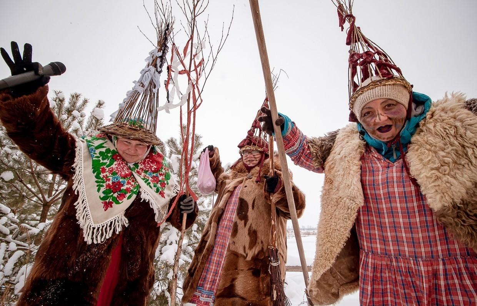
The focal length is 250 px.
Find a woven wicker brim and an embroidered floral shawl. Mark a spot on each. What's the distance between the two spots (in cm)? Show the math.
Woven wicker brim: at (131, 133), depth ≈ 112.9 cm
Embroidered floral shawl: at (115, 186), depth ≈ 114.0 cm
Difference across the image ≈ 25.8 cm
Depth difference = 114.0 - 112.9 = 1.1 cm
Total distance = √(difference across the image² + depth difference²) = √(25.8² + 1.1²) = 25.8 cm
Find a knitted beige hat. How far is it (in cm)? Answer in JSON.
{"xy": [381, 93], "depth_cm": 92.3}
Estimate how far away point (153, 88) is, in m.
1.380
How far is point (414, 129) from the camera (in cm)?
90.5
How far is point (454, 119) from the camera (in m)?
0.812
